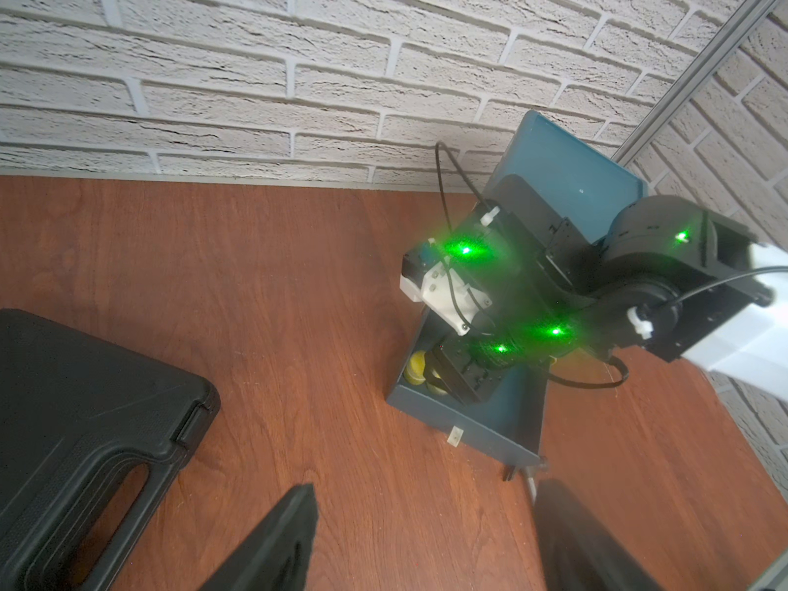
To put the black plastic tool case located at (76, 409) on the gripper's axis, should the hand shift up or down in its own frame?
Down.
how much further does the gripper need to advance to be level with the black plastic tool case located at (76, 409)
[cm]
Approx. 14.1 centimeters.
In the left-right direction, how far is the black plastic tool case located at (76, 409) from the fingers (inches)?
Left by 11.3 inches.
